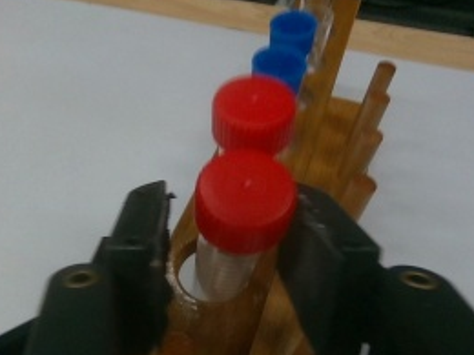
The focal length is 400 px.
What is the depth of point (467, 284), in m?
0.202
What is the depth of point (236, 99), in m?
0.098
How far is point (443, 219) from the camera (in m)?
0.230
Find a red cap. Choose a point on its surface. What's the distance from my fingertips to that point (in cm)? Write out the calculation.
Where the fingertips would meet: pixel (216, 224), depth ≈ 11.2 cm
Red cap: pixel (247, 188), depth ≈ 6.7 cm
Ahead = object depth - fingertip depth = 6.7 - 11.2 = -4.5 cm
Right of the fingertips ≈ 0.2 cm
Down from the fingertips ≈ -0.9 cm
Total distance = √(ahead² + right² + down²) = √((-4.5)² + 0.2² + (-0.9)²) = 4.6 cm
